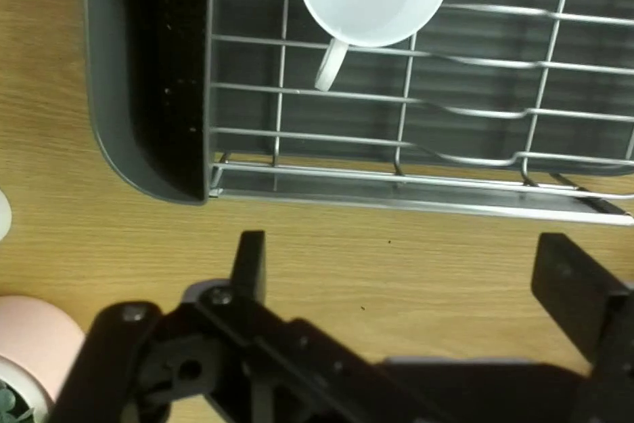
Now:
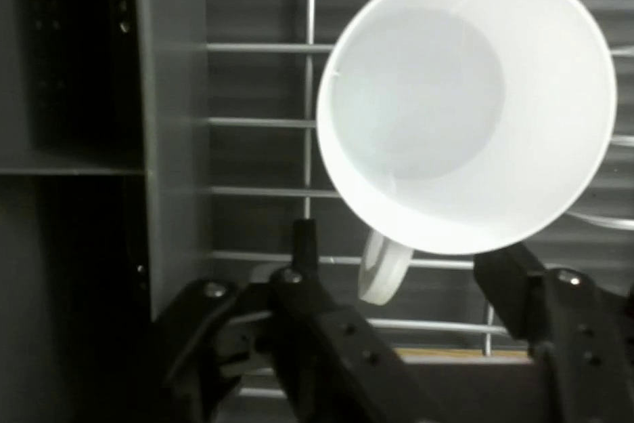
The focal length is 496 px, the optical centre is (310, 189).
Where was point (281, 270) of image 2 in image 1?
on the gripper
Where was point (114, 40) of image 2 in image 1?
out of view
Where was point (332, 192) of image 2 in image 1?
[300, 42]
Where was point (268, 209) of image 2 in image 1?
[257, 55]
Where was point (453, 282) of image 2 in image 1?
[379, 113]
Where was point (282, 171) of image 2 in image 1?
[268, 26]
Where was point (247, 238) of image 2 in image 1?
[241, 75]
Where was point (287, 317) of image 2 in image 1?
on the gripper
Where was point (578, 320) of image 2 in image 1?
on the gripper
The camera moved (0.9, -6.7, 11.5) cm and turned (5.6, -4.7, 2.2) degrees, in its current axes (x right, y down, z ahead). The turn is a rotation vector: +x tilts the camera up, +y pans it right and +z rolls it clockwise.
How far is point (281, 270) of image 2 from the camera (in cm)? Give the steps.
In image 1: it moves with the camera, so can't triangulate
Depth ≈ 12.6 cm
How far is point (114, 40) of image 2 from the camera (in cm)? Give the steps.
In image 1: out of view, so can't triangulate
Depth ≈ 20.4 cm
